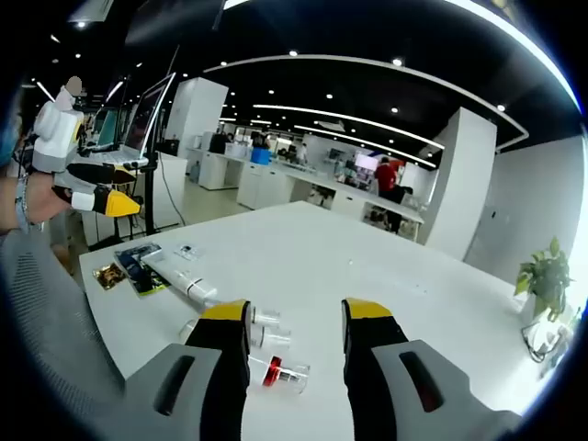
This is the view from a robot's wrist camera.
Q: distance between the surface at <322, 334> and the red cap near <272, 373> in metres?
Roughly 0.13 meters.
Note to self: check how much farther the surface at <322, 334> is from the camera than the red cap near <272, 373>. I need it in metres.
The gap is 0.11 meters.
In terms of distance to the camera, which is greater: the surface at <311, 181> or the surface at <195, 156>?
The surface at <195, 156> lies farther out.
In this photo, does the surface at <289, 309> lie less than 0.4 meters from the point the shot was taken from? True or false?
True.
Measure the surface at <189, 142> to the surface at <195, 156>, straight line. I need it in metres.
0.39 meters or so.
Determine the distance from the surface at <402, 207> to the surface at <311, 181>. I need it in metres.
I get 1.62 meters.
